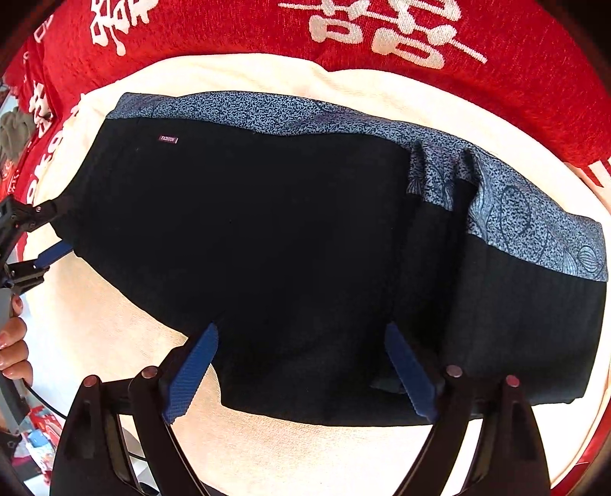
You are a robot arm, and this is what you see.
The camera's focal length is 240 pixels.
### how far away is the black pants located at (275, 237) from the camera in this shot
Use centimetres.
Depth: 14.1 centimetres.

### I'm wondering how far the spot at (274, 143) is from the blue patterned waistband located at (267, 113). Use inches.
Around 1.2 inches, point to point.

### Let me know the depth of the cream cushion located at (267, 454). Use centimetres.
I'd estimate 13.8 centimetres.

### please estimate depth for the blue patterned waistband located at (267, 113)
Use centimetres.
15.3 centimetres, roughly.

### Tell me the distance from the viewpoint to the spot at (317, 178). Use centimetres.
The depth is 14.0 centimetres.

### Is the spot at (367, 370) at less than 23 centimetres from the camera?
yes

